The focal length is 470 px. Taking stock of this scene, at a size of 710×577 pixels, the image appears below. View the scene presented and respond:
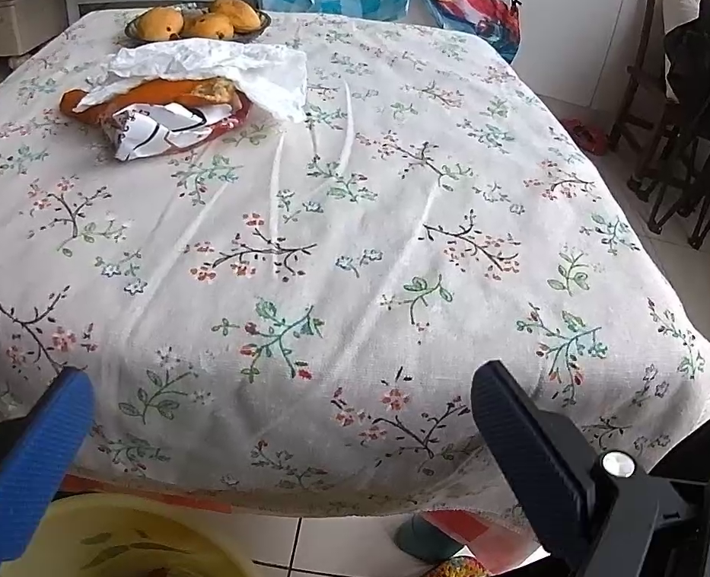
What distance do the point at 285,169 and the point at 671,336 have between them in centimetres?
23.9

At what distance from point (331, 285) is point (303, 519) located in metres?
0.428

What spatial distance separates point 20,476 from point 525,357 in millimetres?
183

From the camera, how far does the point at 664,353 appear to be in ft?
0.652

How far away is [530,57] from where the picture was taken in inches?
50.08

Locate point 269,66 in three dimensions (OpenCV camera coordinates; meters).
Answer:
(-0.055, -0.149, 0.287)

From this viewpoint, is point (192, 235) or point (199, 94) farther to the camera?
point (199, 94)

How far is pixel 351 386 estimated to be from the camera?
0.587 feet

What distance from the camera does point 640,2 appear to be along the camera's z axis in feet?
3.533

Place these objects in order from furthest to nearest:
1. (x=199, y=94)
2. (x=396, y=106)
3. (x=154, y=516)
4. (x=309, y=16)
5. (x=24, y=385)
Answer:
(x=309, y=16)
(x=396, y=106)
(x=154, y=516)
(x=199, y=94)
(x=24, y=385)

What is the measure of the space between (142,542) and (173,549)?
0.110ft

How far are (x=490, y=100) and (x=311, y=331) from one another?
0.989 ft

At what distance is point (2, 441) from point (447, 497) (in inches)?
8.75

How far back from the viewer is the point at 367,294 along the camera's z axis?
0.673 ft

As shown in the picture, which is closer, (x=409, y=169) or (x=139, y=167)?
(x=139, y=167)

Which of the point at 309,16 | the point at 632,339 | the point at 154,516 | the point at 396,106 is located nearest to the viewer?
the point at 632,339

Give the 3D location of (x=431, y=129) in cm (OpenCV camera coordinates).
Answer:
(5.9, -11.6, 33.1)

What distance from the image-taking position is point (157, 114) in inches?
9.31

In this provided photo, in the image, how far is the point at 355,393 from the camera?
0.589 ft

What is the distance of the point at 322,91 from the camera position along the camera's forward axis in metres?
0.356

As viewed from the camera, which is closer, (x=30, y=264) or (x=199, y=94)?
(x=30, y=264)

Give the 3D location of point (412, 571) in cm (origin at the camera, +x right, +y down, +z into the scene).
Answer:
(8.2, 34.6, 49.7)

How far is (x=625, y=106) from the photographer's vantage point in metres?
1.288
